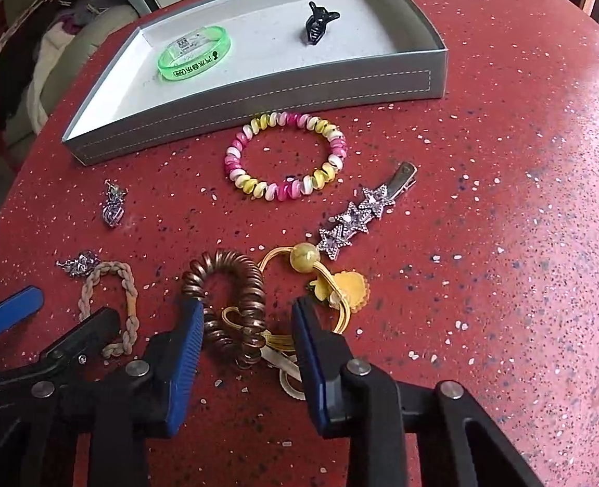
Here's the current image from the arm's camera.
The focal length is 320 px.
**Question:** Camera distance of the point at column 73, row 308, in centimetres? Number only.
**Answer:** 16.6

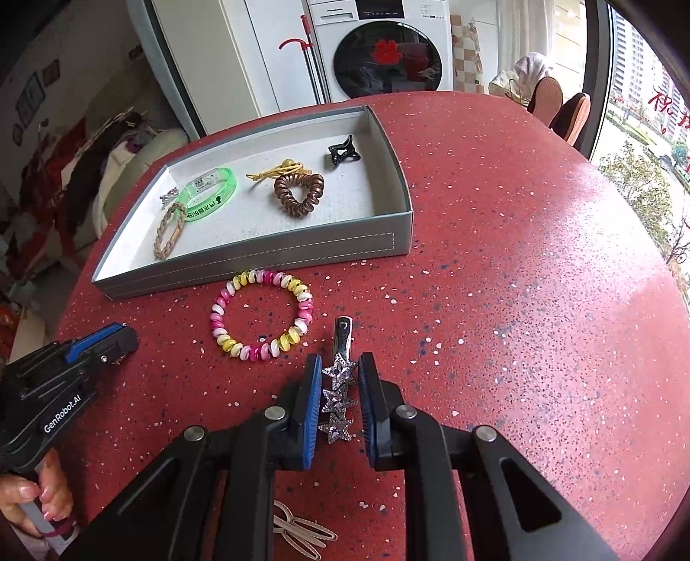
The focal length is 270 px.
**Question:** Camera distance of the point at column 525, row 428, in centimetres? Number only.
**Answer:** 9.7

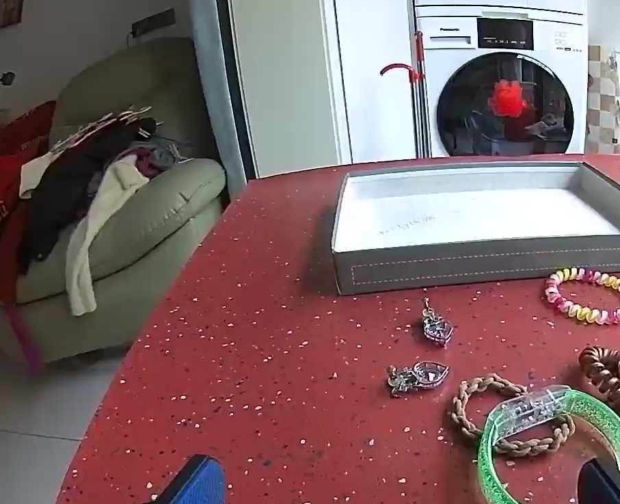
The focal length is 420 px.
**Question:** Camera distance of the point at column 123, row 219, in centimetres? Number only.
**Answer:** 101.9

